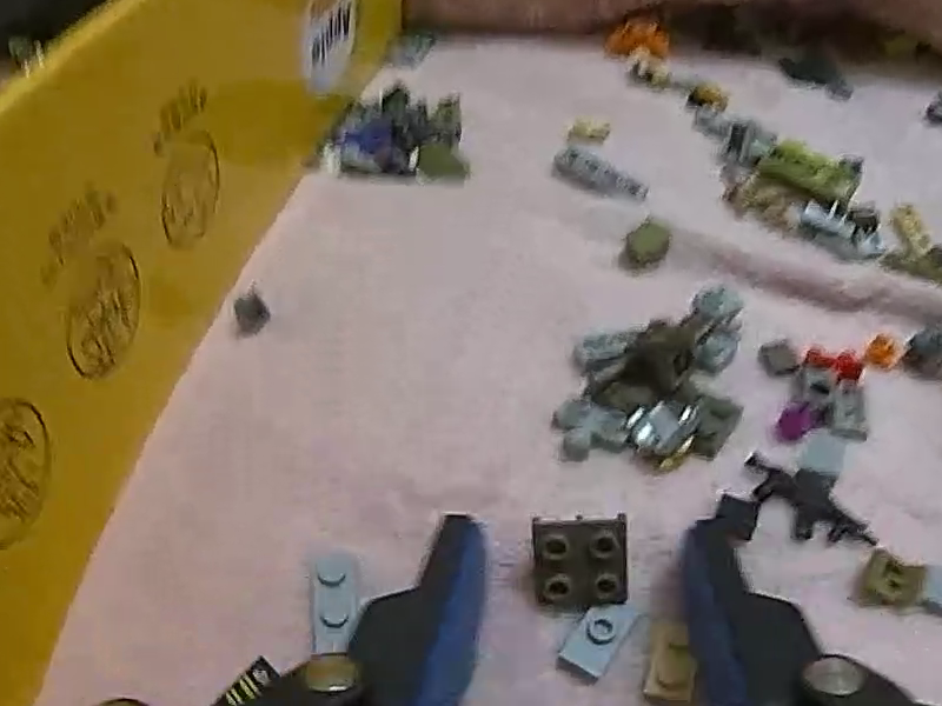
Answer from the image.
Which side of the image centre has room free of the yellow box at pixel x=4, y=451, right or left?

right

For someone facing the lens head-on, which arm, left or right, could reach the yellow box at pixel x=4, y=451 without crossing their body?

right

